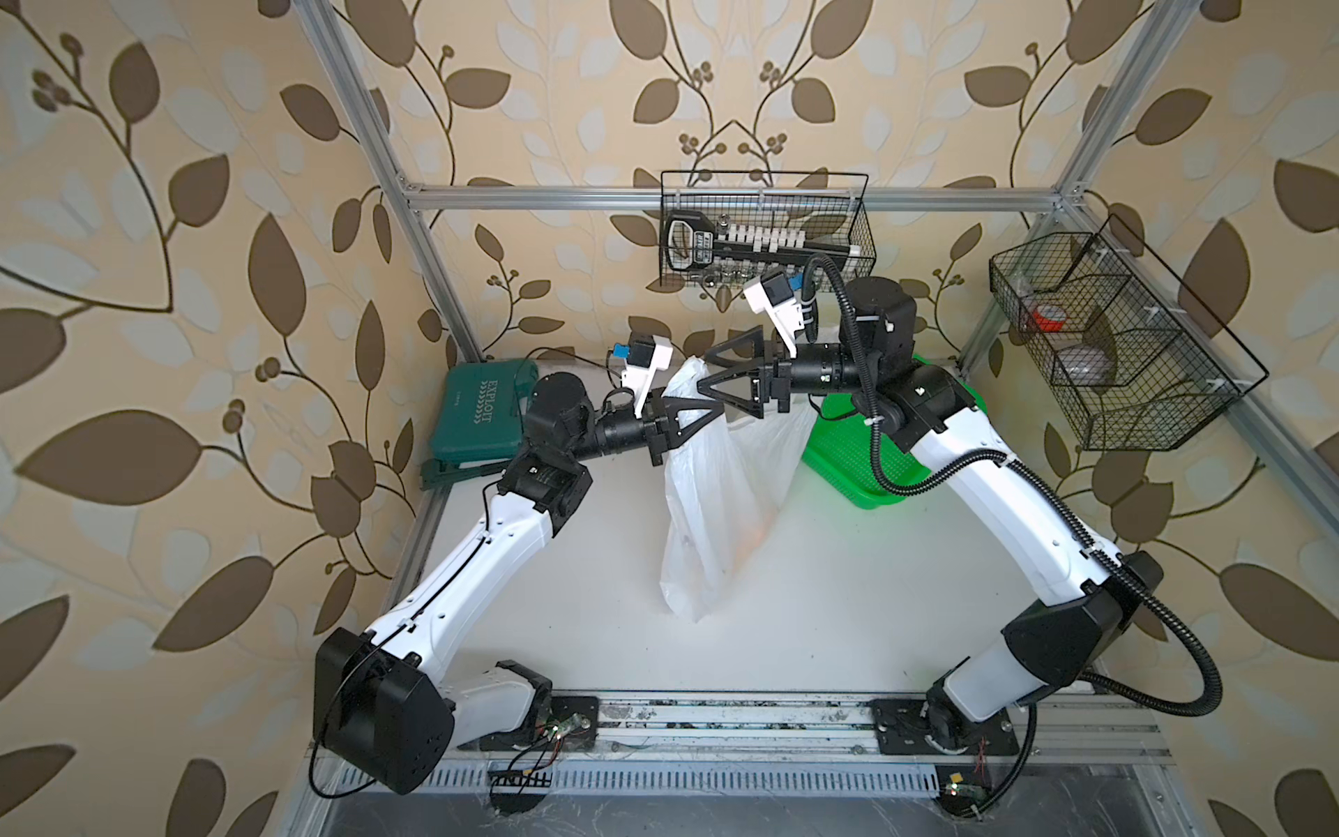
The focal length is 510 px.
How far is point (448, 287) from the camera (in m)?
1.102
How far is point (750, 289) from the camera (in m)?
0.538
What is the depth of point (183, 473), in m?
0.564
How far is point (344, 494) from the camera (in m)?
0.826
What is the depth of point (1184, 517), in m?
0.725
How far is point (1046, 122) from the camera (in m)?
0.852
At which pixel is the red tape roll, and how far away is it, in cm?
(1051, 318), 82.8 cm
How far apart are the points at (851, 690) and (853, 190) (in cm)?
84.6
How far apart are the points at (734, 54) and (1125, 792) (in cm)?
119.6
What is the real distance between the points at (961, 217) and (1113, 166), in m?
0.230
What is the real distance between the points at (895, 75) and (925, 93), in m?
0.061
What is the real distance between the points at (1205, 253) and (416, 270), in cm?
130.2
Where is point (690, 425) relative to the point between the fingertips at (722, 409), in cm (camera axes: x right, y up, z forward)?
-3.9, -2.0, 0.2
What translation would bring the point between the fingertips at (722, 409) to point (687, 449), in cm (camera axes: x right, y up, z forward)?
-4.3, -5.0, 1.3
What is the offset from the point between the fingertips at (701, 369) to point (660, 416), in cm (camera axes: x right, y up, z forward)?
-4.7, -5.5, -2.8
